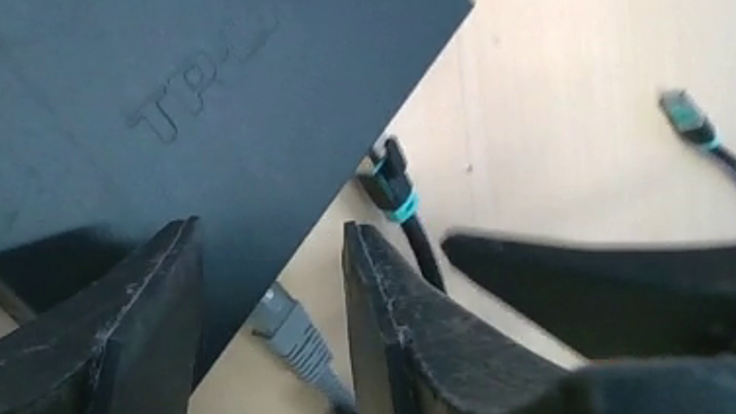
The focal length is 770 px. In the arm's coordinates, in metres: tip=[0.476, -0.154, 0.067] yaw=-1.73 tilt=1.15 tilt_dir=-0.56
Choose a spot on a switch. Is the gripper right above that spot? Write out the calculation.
Switch: pixel (163, 45)
Going straight down, the gripper lands at: (142, 235)
Error right in the image ~ -0.012 m, after correcting for the viewing angle (in raw pixels, the point is right of the landing spot)
Error up in the image ~ 0.041 m
Image right, in the arm's axes = (cos(yaw), sin(yaw)) = (cos(-1.73), sin(-1.73)) = (-0.159, -0.987)
Image up, in the arm's axes = (-sin(yaw), cos(yaw)) = (0.987, -0.159)
Move = error right * image right + error up * image up = -0.012 * (-0.159, -0.987) + 0.041 * (0.987, -0.159) = (0.042, 0.005) m
Target = tip + move = (0.476, -0.154) + (0.042, 0.005) = (0.518, -0.149) m
Distance to move = sqrt(0.042**2 + 0.005**2) = 0.042 m
Lined up (within 0.02 m)? 0.042 >= 0.02, so no
